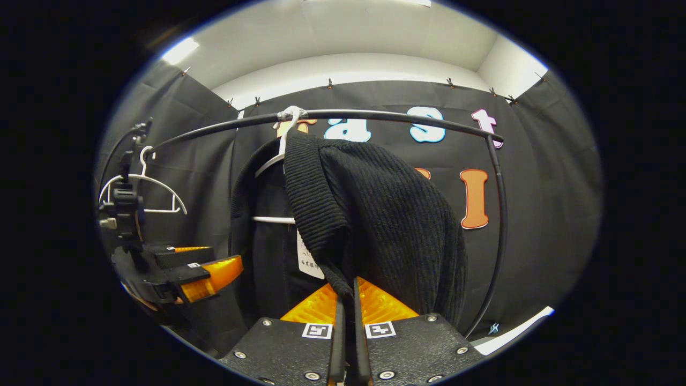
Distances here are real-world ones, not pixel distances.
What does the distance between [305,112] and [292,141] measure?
11.5 cm

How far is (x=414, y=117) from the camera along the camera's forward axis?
256 millimetres

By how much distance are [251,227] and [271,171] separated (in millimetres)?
114

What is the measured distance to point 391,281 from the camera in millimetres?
116

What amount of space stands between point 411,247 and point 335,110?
0.255 meters

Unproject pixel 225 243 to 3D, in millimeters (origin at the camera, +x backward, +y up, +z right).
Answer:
(-794, -309, -693)

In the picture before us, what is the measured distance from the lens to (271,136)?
3.158 ft

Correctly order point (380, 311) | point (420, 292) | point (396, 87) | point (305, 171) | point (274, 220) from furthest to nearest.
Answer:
point (396, 87) > point (274, 220) > point (305, 171) > point (420, 292) > point (380, 311)

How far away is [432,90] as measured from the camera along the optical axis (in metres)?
0.807

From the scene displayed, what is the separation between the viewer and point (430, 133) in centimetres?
74.3

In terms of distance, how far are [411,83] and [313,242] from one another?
4.182 ft

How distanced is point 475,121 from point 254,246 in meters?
1.185

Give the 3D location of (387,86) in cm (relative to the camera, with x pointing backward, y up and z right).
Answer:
(-88.5, 83.0, 28.8)

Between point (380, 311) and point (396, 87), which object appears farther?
point (396, 87)

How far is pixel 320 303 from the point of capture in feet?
0.301

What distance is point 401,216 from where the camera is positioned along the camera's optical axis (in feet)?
0.403

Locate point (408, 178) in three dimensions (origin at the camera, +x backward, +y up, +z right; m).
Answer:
(-0.126, 0.017, 0.050)

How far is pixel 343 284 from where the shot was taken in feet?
0.363

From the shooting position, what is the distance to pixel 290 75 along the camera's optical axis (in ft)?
3.870

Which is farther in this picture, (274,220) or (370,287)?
(274,220)

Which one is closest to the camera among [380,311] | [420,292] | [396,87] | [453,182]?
[380,311]

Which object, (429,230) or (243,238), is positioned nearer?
(429,230)

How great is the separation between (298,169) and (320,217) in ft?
0.173
